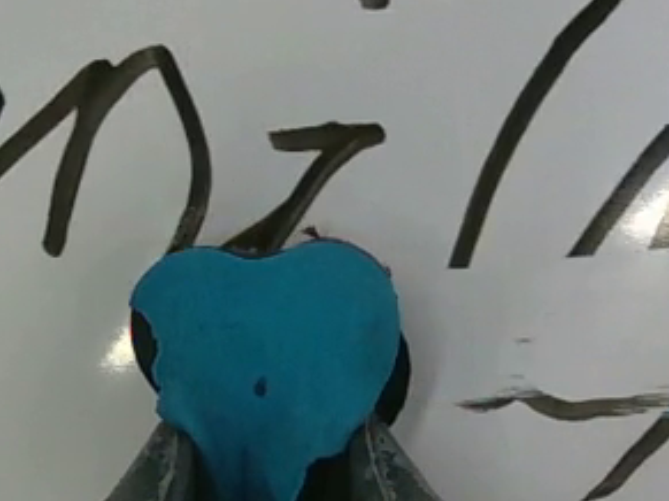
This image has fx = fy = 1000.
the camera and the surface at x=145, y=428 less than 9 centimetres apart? No.
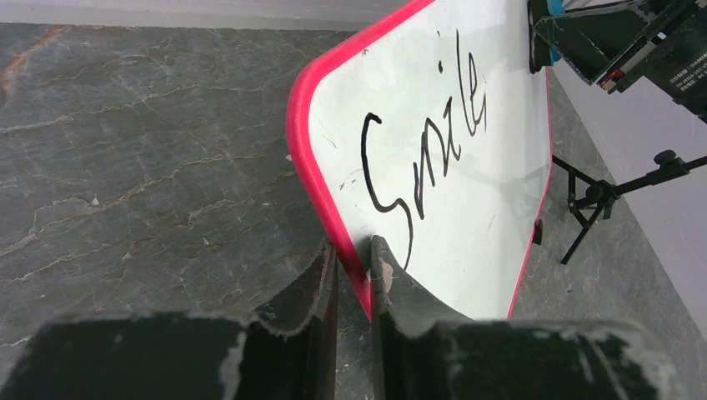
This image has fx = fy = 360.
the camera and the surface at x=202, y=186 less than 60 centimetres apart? Yes.
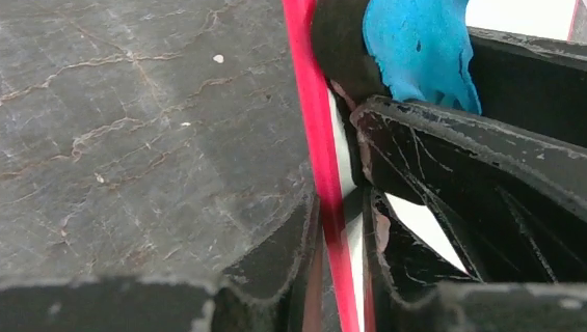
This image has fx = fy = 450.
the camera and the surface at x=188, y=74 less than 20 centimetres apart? No.
